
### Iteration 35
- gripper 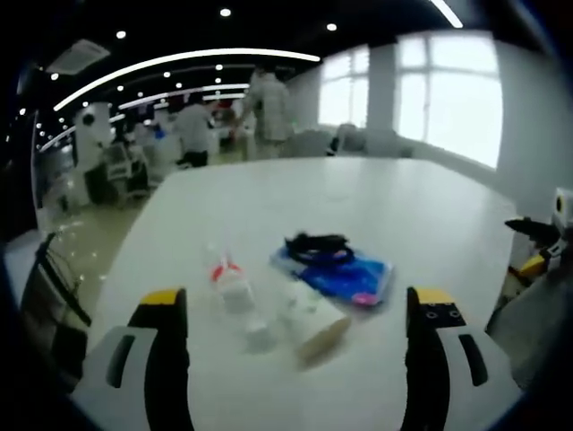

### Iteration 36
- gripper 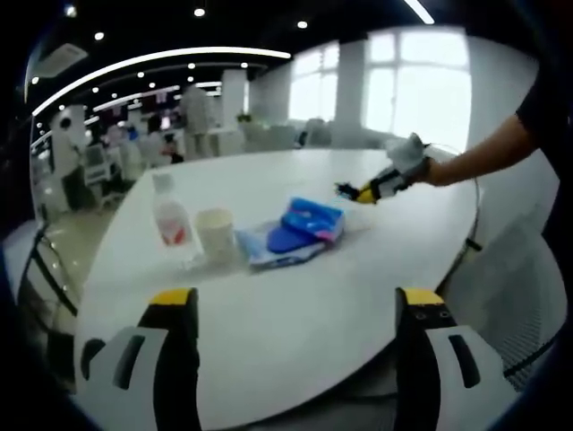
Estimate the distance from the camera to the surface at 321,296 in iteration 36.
27.7 centimetres
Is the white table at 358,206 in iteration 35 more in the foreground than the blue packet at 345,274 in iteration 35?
No
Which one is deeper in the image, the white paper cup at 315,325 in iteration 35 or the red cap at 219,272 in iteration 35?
The red cap
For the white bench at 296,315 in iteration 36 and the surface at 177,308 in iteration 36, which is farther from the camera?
The white bench at 296,315 in iteration 36
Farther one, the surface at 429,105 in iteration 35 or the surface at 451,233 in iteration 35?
The surface at 429,105 in iteration 35
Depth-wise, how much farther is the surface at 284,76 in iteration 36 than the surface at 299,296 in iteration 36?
385.1 centimetres
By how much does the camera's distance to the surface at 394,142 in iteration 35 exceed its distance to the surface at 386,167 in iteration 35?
45.0 centimetres
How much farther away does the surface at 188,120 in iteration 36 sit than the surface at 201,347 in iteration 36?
198.1 centimetres
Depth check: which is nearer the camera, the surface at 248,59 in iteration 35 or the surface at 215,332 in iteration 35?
The surface at 215,332 in iteration 35
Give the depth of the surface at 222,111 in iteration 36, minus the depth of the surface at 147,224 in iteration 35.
450.0 centimetres
